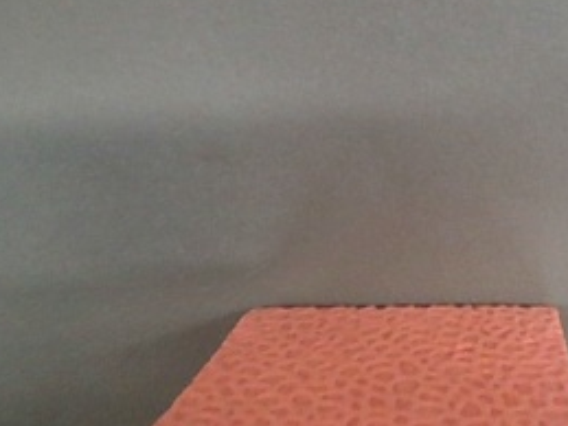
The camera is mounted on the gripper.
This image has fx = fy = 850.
Query: what depth is the surface at <7, 268> at
(in inches) Reply in plain English.
Result: About 7.2 in from the camera.
Query: The surface at <277, 317> vs the surface at <459, 416>: how much deeper into the scene is the first, in inches? Reply in plain English.
Result: By about 1.9 in.
Query: How far back from the lens is the surface at <161, 211>, in inches? Reply in plain English.
Result: Roughly 6.8 in.
Query: How far away does the surface at <316, 38> sit from the point where this was shot, in inches? Reply in plain English.
Result: I'd estimate 6.2 in.
